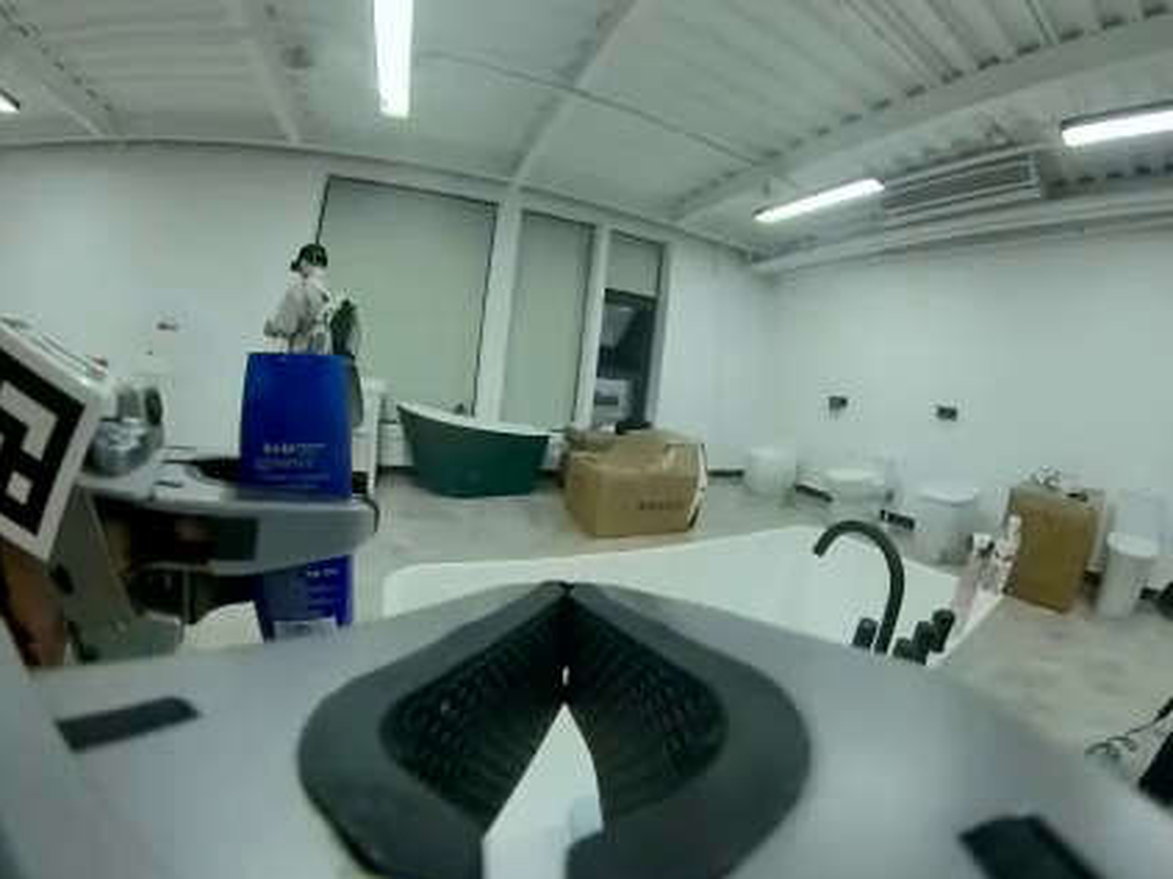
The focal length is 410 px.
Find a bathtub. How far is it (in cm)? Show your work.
Position in the image: (467, 456)
Opposite edges: (409, 445), (540, 471)
Size in pixels = sqrt((540 - 409)**2 + (471 - 445)**2) = 134 px
True size ~ 106.0 cm
Depth = focal length * true size / size in pixels = 410 * 106.0 / 134 = 324.3 cm
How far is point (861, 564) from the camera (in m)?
1.17
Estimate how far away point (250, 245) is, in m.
2.94
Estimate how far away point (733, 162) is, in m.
3.03
